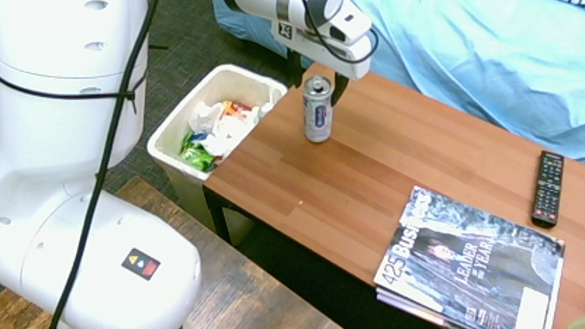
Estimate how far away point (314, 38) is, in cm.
97.9
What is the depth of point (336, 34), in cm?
91.2
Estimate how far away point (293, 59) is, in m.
1.055
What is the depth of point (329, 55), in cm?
97.1
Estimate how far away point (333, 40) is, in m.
0.929
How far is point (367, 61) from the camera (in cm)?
95.2
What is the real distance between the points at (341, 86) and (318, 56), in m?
0.069
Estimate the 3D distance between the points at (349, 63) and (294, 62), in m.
0.144
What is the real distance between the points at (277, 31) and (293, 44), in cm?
3.9
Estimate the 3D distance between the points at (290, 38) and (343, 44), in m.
0.134
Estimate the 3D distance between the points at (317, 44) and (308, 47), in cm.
2.4
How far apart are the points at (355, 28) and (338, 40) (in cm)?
3.4
